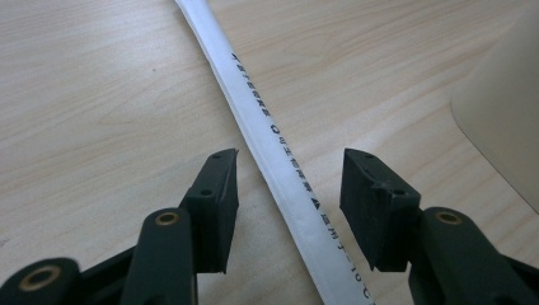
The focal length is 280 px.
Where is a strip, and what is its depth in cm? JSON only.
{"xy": [336, 276], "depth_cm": 8.1}
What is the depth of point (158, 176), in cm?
11.9
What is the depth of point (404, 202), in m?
0.068
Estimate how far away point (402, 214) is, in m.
0.069
